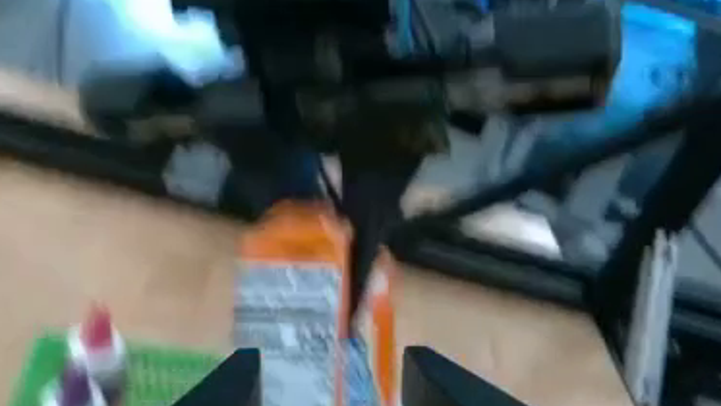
the surface at <377, 296> depth (from camera)	0.228 meters.
more remote of the surface at <356, 234> and the surface at <447, 279>	The surface at <447, 279>.
depth reading for the surface at <662, 232>	0.612 meters.
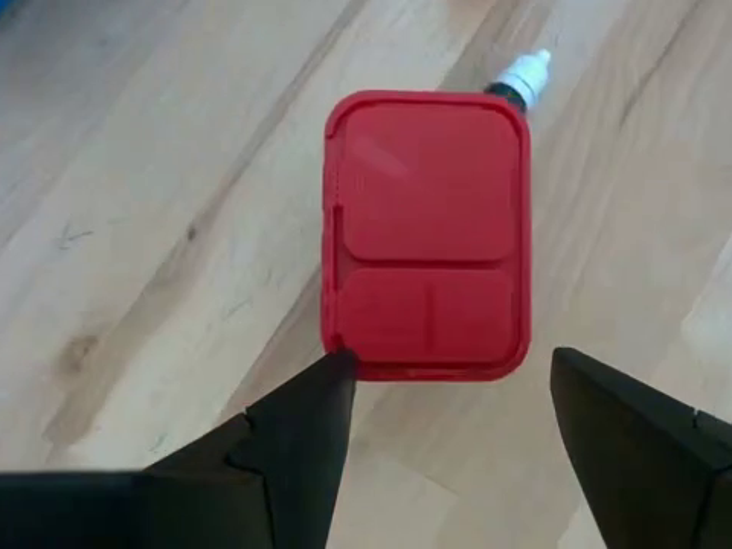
the surface at <284, 28> depth (from camera)	0.193 meters.
depth reading for the surface at <43, 383>	0.183 meters.
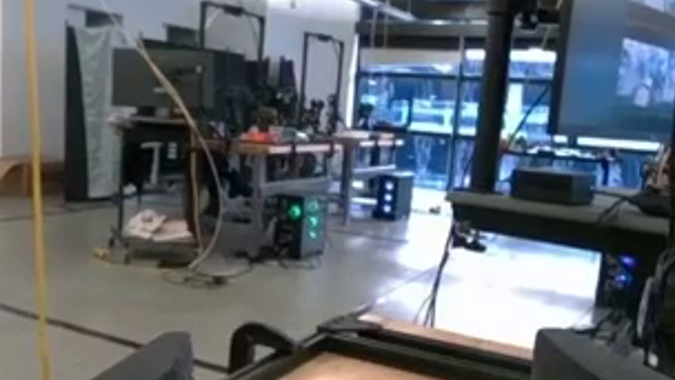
the surface at <254, 81> depth (from camera)	5.390 meters.
depth reading for the surface at <422, 203>	5.940 meters.
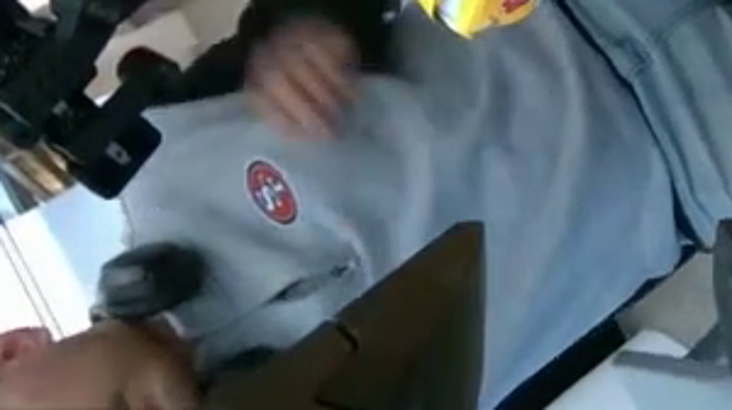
the surface at <142, 196> depth (from camera)	0.629 meters.
depth reading for the surface at <350, 264>	0.588 meters.
